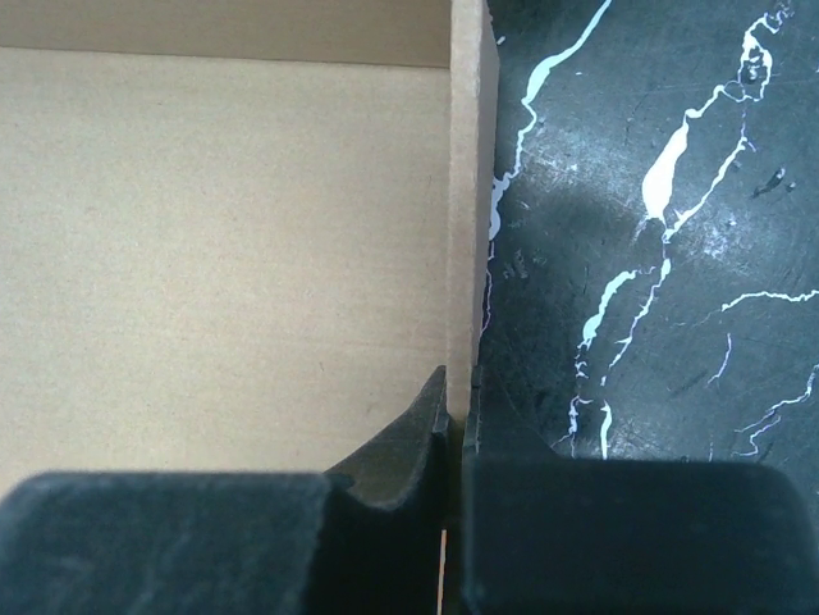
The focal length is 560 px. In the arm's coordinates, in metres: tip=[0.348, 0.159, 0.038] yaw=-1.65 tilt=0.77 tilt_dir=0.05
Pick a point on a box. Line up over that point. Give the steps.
Box: pixel (223, 153)
Spot straight below the gripper: (475, 364)
Gap right in the image ≈ -0.074 m
Gap up in the image ≈ 0.064 m
Image right, in the arm's axes = (cos(yaw), sin(yaw)) = (cos(-1.65), sin(-1.65)) = (-0.079, -0.997)
Image up, in the arm's axes = (-sin(yaw), cos(yaw)) = (0.997, -0.079)
Move = gap right × image right + gap up × image up = -0.074 × (-0.079, -0.997) + 0.064 × (0.997, -0.079) = (0.070, 0.069) m
Goal = tip + move = (0.348, 0.159) + (0.070, 0.069) = (0.418, 0.228) m
Length of the move = √(0.070² + 0.069²) = 0.098 m
Lined up before the move (within 0.02 m)? 0.098 ≥ 0.02, so no
